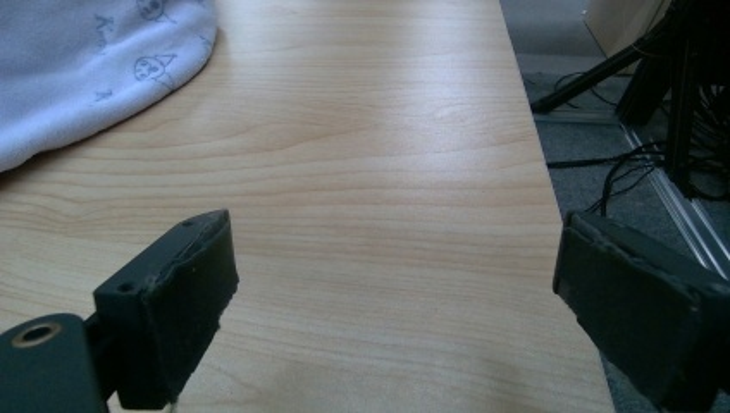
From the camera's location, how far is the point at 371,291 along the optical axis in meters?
0.134

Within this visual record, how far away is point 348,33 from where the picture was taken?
0.939 ft

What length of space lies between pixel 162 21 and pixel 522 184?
0.245 metres

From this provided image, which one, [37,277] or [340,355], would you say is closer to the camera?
[340,355]

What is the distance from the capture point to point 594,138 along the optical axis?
1.357 meters

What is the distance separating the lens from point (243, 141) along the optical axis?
197 mm

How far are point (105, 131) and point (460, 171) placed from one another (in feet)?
0.632

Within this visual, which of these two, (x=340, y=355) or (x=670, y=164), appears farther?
(x=670, y=164)

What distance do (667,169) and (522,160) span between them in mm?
1314

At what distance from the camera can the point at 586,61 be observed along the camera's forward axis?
161.7 centimetres

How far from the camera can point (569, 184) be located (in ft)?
3.977

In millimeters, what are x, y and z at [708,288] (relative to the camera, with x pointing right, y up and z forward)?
(54, -13, 59)

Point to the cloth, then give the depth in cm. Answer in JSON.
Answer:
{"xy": [93, 59], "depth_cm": 21.5}

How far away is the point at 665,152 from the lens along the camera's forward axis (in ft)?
3.860

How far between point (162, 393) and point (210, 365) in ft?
0.188

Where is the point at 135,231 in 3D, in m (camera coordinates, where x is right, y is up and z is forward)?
(-0.096, -0.011, 0.157)

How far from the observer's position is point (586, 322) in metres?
0.083

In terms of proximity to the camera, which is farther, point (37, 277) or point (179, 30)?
point (179, 30)
